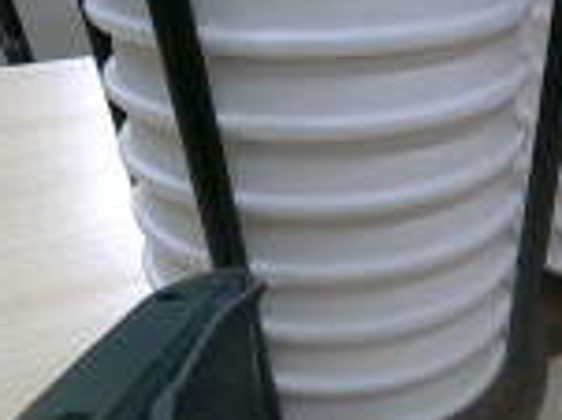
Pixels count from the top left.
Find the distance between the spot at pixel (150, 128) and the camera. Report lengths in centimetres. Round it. ~16 centimetres
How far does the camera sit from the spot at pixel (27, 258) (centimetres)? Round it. ~29 centimetres
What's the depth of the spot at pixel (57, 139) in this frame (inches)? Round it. ~15 inches
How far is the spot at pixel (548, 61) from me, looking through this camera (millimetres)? ~163 millimetres
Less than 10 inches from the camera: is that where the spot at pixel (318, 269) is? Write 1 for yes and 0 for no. 1
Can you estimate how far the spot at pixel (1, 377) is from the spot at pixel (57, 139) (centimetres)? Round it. ~18 centimetres
